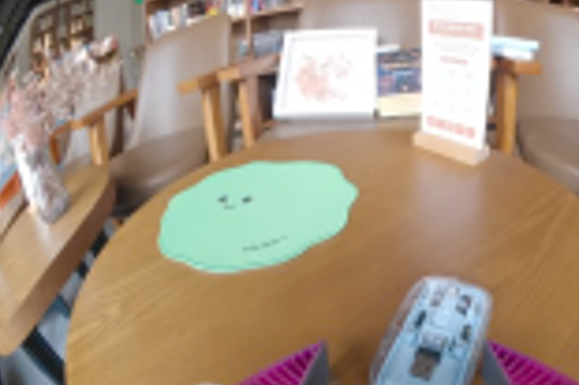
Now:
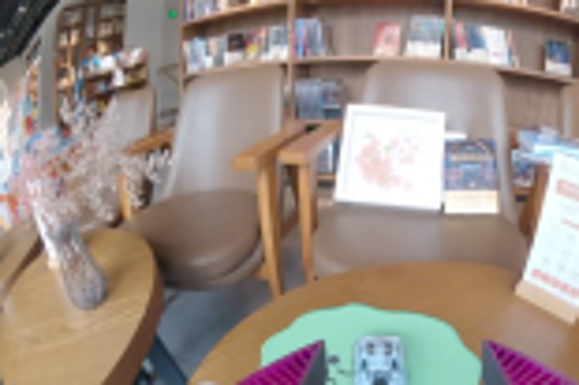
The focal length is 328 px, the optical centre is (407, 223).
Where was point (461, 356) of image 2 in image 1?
[337, 186]
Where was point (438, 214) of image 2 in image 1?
[373, 118]
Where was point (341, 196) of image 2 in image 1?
[281, 111]
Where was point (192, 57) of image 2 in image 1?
[156, 29]
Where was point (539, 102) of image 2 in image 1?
hidden
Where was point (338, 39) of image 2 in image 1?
out of view
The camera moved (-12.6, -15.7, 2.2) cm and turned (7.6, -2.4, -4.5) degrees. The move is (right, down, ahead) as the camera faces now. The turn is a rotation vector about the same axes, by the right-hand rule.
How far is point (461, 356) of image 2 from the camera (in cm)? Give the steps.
Match in image 1: (337, 186)
Lens distortion: too large to triangulate
Depth ≈ 36.4 cm
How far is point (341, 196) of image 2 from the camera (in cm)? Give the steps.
Match in image 1: (281, 111)
Lens distortion: too large to triangulate
Depth ≈ 91.0 cm
